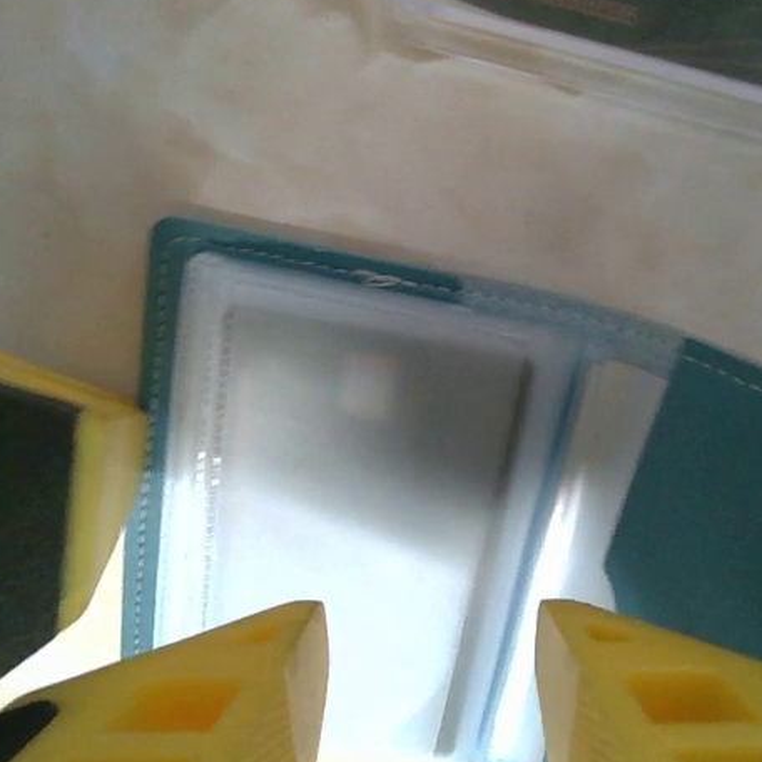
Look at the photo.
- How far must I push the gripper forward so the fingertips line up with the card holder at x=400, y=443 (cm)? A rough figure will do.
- 4 cm
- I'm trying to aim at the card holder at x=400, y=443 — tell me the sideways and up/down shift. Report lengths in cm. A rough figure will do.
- Left 1 cm / up 1 cm
